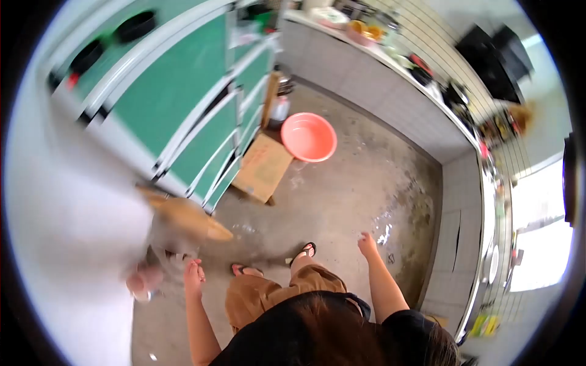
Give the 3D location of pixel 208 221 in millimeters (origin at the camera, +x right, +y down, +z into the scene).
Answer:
(-507, 248, 1074)

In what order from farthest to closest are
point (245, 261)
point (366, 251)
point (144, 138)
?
1. point (245, 261)
2. point (366, 251)
3. point (144, 138)

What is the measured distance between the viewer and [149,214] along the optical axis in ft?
2.860

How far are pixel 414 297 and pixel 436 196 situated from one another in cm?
111.4

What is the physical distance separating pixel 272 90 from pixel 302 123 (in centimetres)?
36.8

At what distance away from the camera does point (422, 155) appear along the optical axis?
5.528 feet

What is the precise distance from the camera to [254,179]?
122.3 centimetres

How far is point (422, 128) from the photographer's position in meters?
1.350

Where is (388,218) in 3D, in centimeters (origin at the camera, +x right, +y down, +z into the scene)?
(89.6, 33.7, 152.1)

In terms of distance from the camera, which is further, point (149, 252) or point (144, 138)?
point (149, 252)

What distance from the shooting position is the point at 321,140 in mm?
1374

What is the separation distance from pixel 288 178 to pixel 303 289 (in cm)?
101.3

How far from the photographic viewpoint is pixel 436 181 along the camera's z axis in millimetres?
1662

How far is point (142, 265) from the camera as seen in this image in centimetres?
76.6

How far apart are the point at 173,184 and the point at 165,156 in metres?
0.228

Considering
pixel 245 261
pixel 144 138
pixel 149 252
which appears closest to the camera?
pixel 144 138

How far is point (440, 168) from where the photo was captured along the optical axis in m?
1.684

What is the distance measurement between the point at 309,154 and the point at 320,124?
0.826 ft

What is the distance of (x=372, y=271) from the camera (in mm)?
472

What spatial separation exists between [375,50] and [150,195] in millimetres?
1823

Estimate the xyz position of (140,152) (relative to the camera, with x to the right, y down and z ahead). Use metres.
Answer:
(-0.333, -0.063, 0.315)
